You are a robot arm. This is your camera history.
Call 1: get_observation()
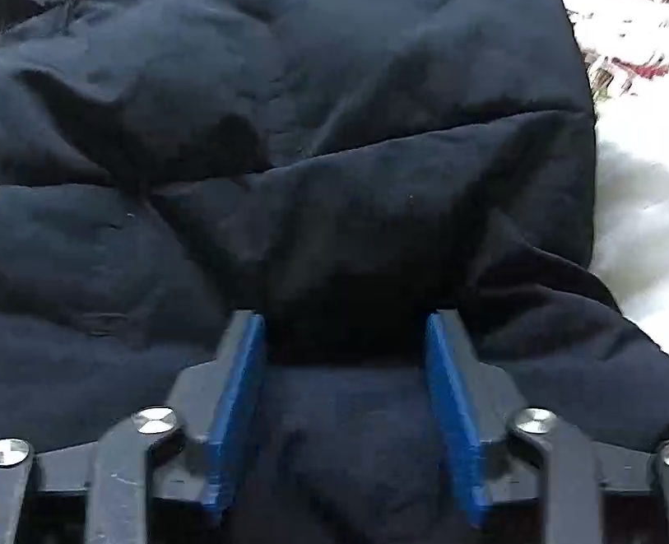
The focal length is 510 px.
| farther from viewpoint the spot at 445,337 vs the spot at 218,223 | the spot at 218,223 |
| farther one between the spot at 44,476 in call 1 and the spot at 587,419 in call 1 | the spot at 587,419 in call 1 |
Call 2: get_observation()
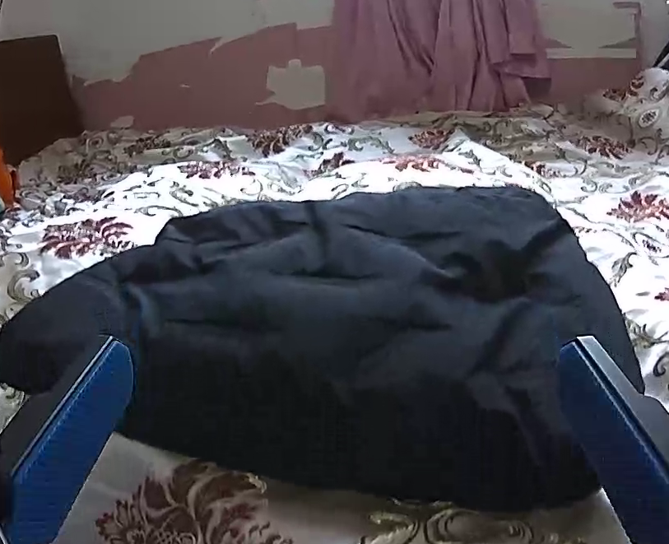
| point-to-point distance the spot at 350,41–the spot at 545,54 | 24 inches |
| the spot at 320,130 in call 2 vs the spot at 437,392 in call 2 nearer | the spot at 437,392 in call 2 |
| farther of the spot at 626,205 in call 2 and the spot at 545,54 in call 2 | the spot at 545,54 in call 2 |
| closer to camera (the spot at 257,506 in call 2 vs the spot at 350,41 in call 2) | the spot at 257,506 in call 2 |
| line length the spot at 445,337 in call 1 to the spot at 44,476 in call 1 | 3 inches |
